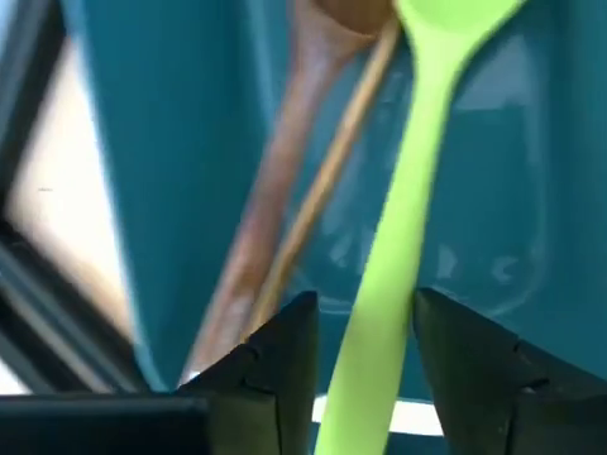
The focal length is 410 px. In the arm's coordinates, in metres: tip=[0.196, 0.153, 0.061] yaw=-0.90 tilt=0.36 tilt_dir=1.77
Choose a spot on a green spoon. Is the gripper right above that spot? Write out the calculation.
Green spoon: at (414, 201)
Where the gripper would land: (362, 302)
Gap right in the picture: about 0.012 m
Gap up in the picture: about 0.026 m
Picture right, in the arm's axes = (cos(yaw), sin(yaw)) = (cos(-0.90), sin(-0.90)) = (0.622, -0.783)
Picture up, in the arm's axes = (-sin(yaw), cos(yaw)) = (0.783, 0.622)
Move = gap right * picture right + gap up * picture up = 0.012 * (0.622, -0.783) + 0.026 * (0.783, 0.622) = (0.028, 0.007) m
Target = tip + move = (0.196, 0.153) + (0.028, 0.007) = (0.224, 0.160) m
Length of the move = sqrt(0.028^2 + 0.007^2) = 0.029 m
Lined up (within 0.02 m)? 0.029 >= 0.02, so no
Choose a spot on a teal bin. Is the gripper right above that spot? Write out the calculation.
Teal bin: at (549, 228)
Where the gripper would land: (362, 302)
Gap right in the picture: about 0.054 m
Gap up in the picture: about 0.012 m
Picture right, in the arm's axes = (cos(yaw), sin(yaw)) = (cos(-0.90), sin(-0.90)) = (0.622, -0.783)
Picture up, in the arm's axes = (-sin(yaw), cos(yaw)) = (0.783, 0.622)
Move = gap right * picture right + gap up * picture up = 0.054 * (0.622, -0.783) + 0.012 * (0.783, 0.622) = (0.043, -0.035) m
Target = tip + move = (0.196, 0.153) + (0.043, -0.035) = (0.239, 0.118) m
Length of the move = sqrt(0.043^2 + (-0.035)^2) = 0.055 m
Lined up (within 0.02 m)? 0.055 >= 0.02, so no
